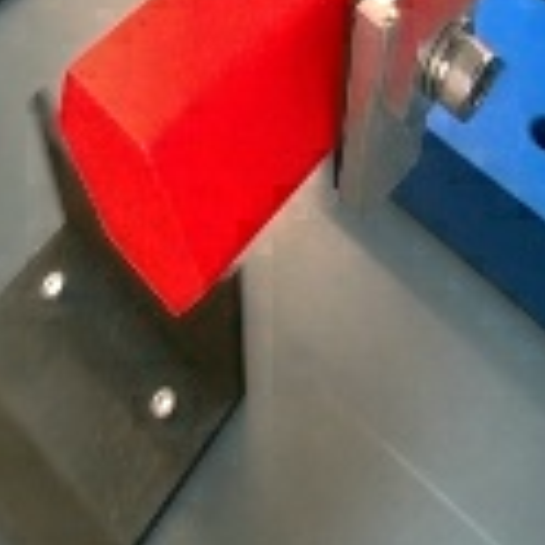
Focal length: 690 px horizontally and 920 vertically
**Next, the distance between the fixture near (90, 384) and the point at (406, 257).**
6.5 in

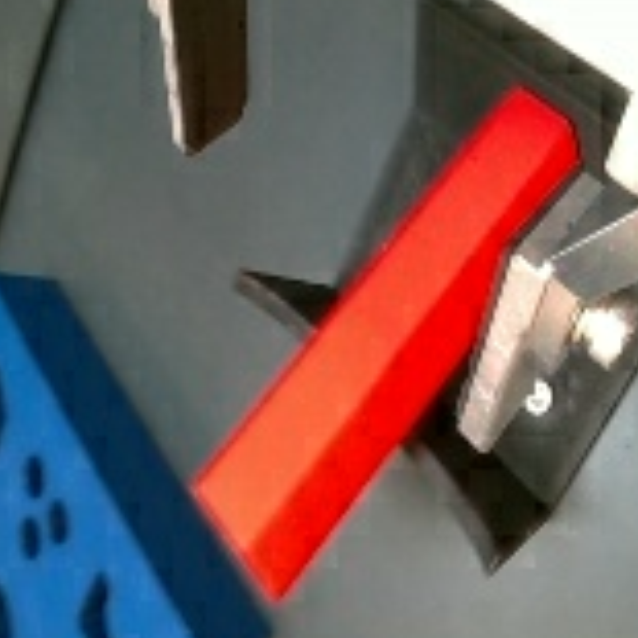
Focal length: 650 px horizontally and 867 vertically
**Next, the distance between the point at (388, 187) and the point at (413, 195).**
0.5 in

